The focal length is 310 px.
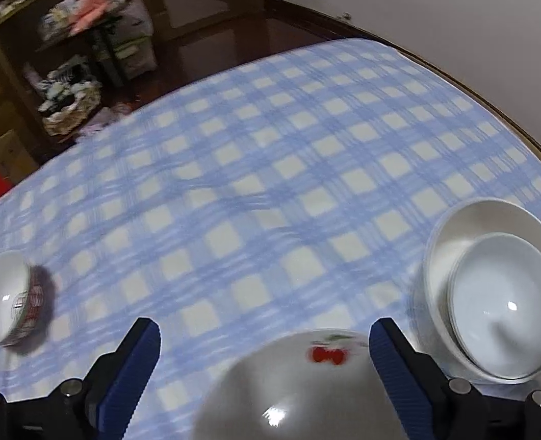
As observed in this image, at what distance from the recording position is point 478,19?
767 mm

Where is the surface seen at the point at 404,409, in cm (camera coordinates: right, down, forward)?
(4.0, 5.4, 7.3)

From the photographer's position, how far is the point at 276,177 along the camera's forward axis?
33.0 cm

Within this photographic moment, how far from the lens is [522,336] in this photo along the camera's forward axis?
0.193m

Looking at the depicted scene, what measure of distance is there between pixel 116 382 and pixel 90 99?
4.456 feet

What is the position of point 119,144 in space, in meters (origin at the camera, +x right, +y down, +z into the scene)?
(-0.212, -0.109, 0.398)

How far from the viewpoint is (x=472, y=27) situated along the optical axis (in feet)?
2.672

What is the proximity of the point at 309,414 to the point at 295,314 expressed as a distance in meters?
0.082

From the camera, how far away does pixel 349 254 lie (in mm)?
269

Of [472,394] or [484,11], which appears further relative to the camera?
[484,11]

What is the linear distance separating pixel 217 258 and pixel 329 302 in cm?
10.7

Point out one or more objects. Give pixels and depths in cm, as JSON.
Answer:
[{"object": "small red-patterned bowl", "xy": [13, 307], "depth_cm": 27.8}, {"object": "larger white bowl", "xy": [447, 257], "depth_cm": 21.7}, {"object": "pale blue bowl", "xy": [507, 307], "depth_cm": 20.7}, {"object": "blue checked tablecloth", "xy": [269, 150], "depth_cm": 35.3}]

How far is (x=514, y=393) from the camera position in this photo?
6.99 inches

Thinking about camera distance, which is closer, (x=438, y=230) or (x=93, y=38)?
(x=438, y=230)

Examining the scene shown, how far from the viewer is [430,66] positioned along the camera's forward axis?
110.9 centimetres

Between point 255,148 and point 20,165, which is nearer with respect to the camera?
point 255,148

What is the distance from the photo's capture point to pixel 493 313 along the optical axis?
0.689ft

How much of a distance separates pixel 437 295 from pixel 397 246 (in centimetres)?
7.6
